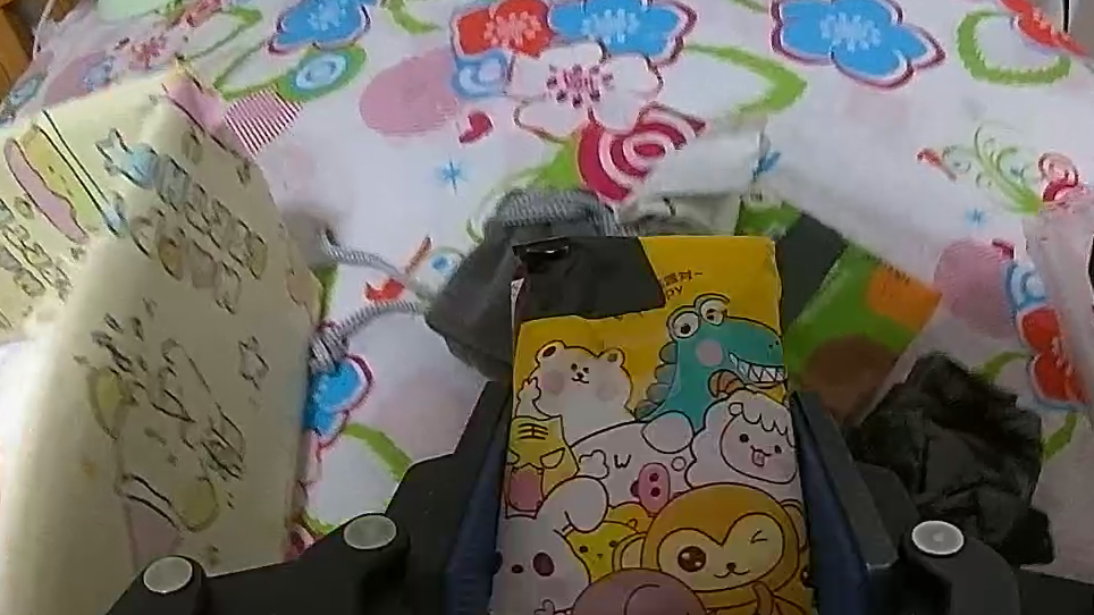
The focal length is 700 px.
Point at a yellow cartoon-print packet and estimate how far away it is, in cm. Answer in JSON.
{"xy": [654, 521], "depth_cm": 9.3}
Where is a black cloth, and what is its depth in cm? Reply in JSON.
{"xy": [957, 439], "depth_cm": 14.3}
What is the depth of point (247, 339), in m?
0.157
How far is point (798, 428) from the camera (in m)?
0.105
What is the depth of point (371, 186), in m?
0.258
